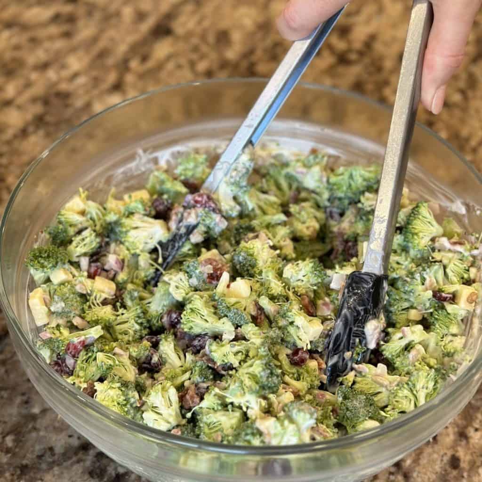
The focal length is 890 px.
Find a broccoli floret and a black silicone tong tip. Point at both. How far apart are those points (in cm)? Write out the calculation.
Broccoli floret: pixel (253, 385), depth: about 44.2 cm
Black silicone tong tip: pixel (353, 322), depth: about 47.2 cm
Gap across the image: about 6.1 cm
Depth gap = 47.2 - 44.2 = 3.0 cm
Total distance = sqrt(gap across the image^2 + depth gap^2) = sqrt(6.1^2 + 3.0^2) = 6.8 cm
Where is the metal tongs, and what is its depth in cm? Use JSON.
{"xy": [254, 126], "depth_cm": 53.5}
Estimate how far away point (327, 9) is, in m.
0.497
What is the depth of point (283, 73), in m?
0.525
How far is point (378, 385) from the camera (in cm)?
46.6
